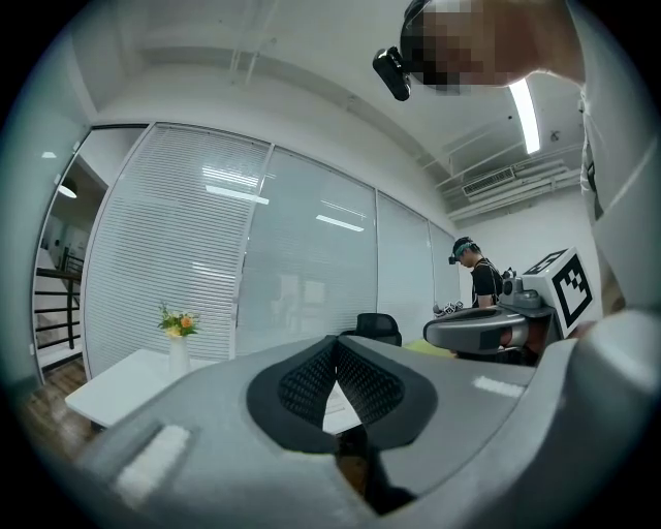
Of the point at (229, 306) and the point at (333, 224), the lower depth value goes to the point at (229, 306).
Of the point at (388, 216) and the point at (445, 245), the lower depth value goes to the point at (388, 216).
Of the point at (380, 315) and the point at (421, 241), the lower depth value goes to the point at (380, 315).
